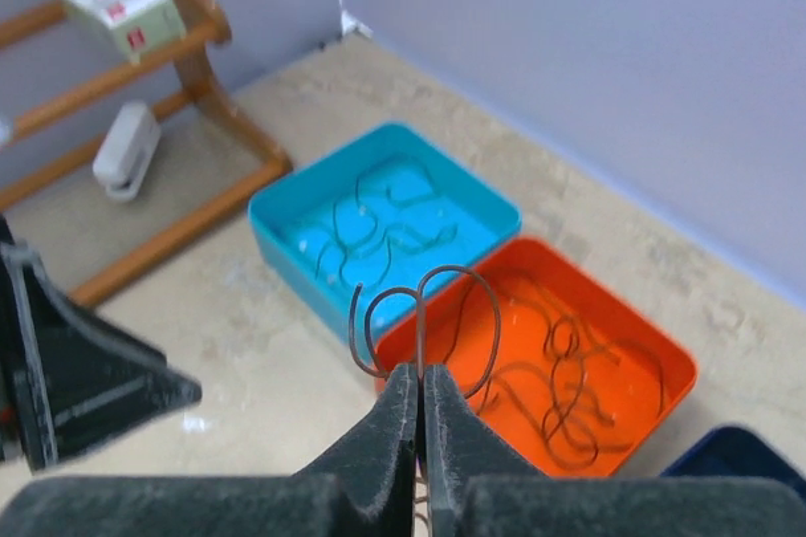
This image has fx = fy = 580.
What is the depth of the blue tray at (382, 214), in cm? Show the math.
Real size ~ 14.7 cm
Opposite edges: (335, 152), (419, 277)
Size in the image = sqrt((419 - 335)**2 + (277 - 152)**2) = 151 px
Depth = focal length * real size / size in the image = 580 * 14.7 / 151 = 56.5 cm
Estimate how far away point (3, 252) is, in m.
0.22
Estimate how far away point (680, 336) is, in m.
0.51
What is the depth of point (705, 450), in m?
0.42
